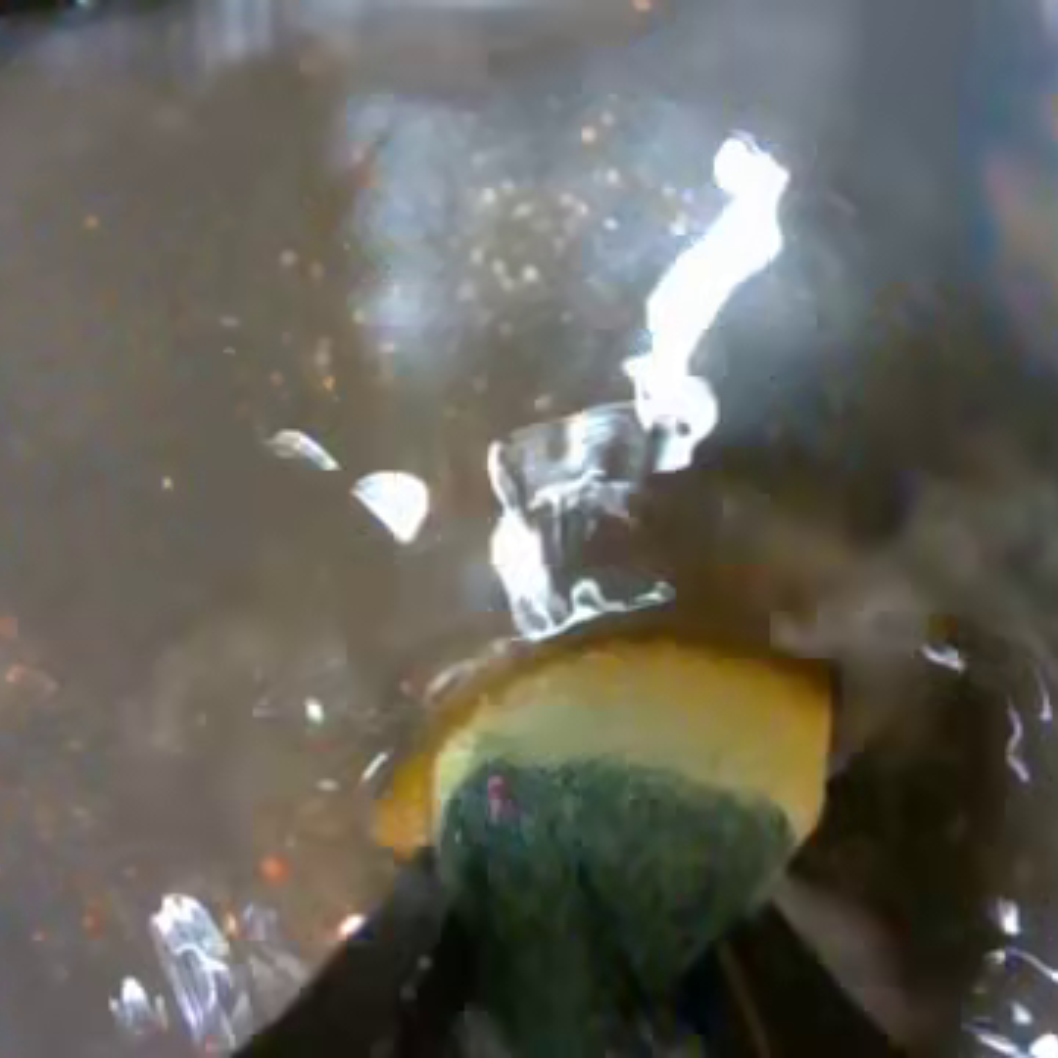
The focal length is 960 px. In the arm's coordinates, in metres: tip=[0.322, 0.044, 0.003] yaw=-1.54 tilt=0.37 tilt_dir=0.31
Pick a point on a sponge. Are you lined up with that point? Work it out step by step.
Sponge: at (627, 771)
Where the gripper would land: (571, 875)
Error right in the picture ≈ 0.005 m
Error up in the picture ≈ 0.016 m
Picture right, in the arm's axes = (cos(yaw), sin(yaw)) = (cos(-1.54), sin(-1.54)) = (0.031, -1.000)
Picture up, in the arm's axes = (-sin(yaw), cos(yaw)) = (1.000, 0.031)
Move = error right × picture right + error up × picture up = 0.005 × (0.031, -1.000) + 0.016 × (1.000, 0.031) = (0.016, -0.005) m
Goal = tip + move = (0.322, 0.044) + (0.016, -0.005) = (0.338, 0.039) m
Distance to move = √(0.016² + (-0.005)²) = 0.017 m
Lined up (within 0.02 m)? 0.017 < 0.02, so yes
